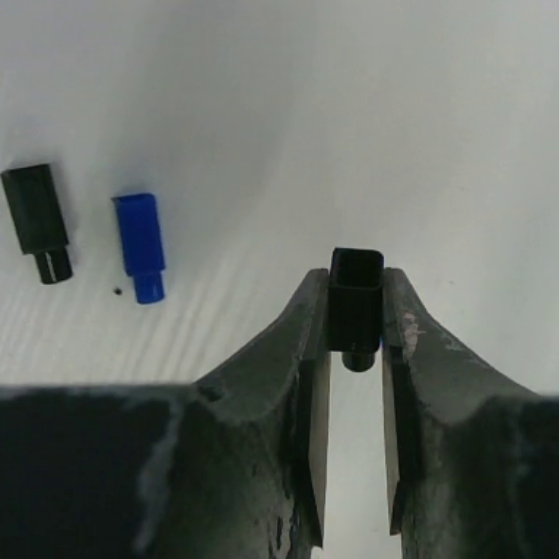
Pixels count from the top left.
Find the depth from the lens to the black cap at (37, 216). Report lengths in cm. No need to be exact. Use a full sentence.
The distance from the camera to the black cap at (37, 216) is 15 centimeters.
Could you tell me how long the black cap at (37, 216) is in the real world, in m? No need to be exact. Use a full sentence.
The maximum extent of the black cap at (37, 216) is roughly 0.03 meters.
